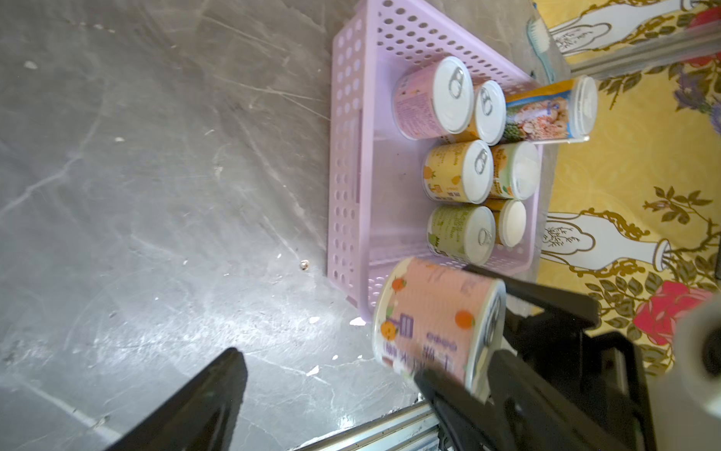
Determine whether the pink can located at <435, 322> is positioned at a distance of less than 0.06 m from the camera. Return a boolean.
false

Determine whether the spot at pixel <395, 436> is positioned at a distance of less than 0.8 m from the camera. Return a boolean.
true

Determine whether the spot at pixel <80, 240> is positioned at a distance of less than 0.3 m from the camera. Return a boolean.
true

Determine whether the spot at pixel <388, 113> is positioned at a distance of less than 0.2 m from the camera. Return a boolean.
false

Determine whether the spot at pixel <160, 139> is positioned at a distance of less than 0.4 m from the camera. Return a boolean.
true

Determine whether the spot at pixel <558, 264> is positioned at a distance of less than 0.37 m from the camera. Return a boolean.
false

